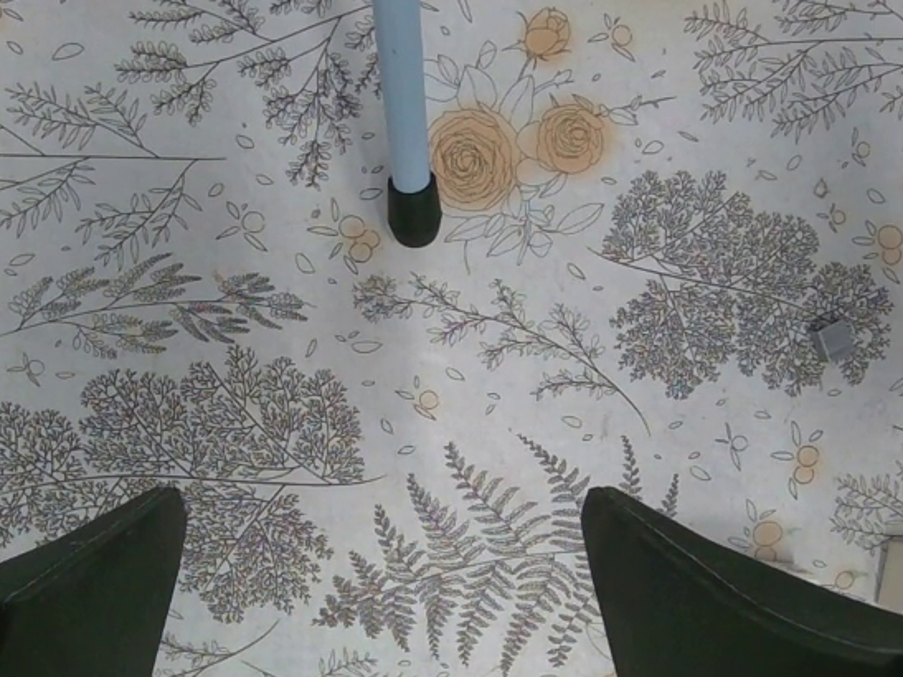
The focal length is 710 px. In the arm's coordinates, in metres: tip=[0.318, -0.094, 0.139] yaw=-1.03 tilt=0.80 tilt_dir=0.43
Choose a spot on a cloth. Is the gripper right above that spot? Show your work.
Cloth: pixel (66, 296)
Going straight down, the gripper lands at: (353, 425)
Gap right in the picture ≈ -0.106 m
Gap up in the picture ≈ 0.049 m
Picture right, in the arm's axes = (cos(yaw), sin(yaw)) = (cos(-1.03), sin(-1.03)) = (0.515, -0.857)
Picture up, in the arm's axes = (-sin(yaw), cos(yaw)) = (0.857, 0.515)
Move = gap right · picture right + gap up · picture up = -0.106 · (0.515, -0.857) + 0.049 · (0.857, 0.515) = (-0.013, 0.116) m
New position = tip + move = (0.318, -0.094) + (-0.013, 0.116) = (0.305, 0.022) m
Length of the move = √((-0.013)² + 0.116²) = 0.117 m
Lined up (within 0.02 m)? 0.117 ≥ 0.02, so no
